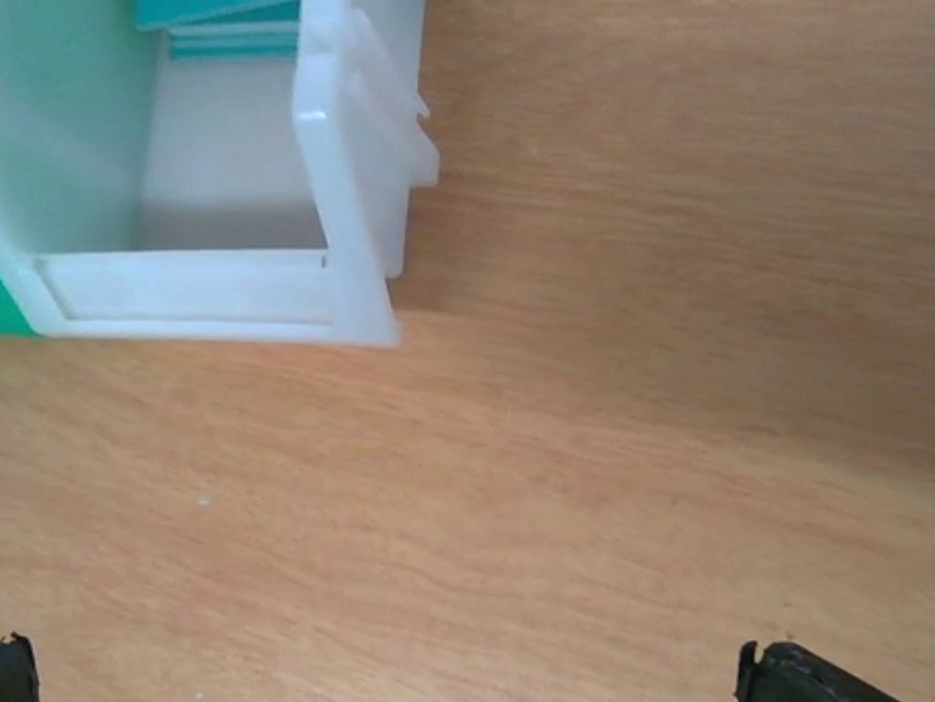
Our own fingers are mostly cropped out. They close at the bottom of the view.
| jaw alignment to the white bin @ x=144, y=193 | 8.5 centimetres left, 1.6 centimetres up. |
